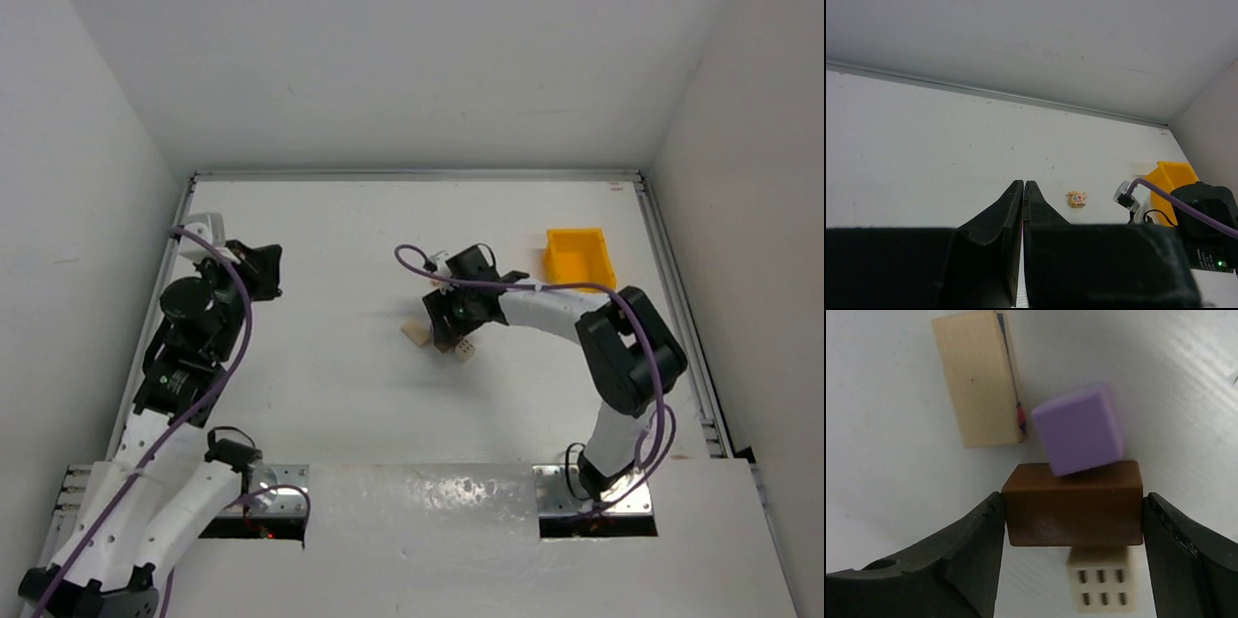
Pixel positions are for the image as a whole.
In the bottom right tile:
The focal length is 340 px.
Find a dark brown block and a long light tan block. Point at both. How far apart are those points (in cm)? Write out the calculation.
Dark brown block: pixel (1073, 509), depth ≈ 14.0 cm
Long light tan block: pixel (976, 380), depth ≈ 14.9 cm
Gap across the image ≈ 7.0 cm
Depth gap = 14.9 − 14.0 = 0.9 cm
Straight-line distance = √(gap across the image² + depth gap²) = √(7.0² + 0.9²) = 7.1 cm
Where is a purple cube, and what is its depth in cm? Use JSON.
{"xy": [1079, 429], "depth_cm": 13.3}
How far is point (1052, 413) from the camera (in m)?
0.132
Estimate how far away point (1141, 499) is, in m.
0.136
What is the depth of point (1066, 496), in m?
0.138
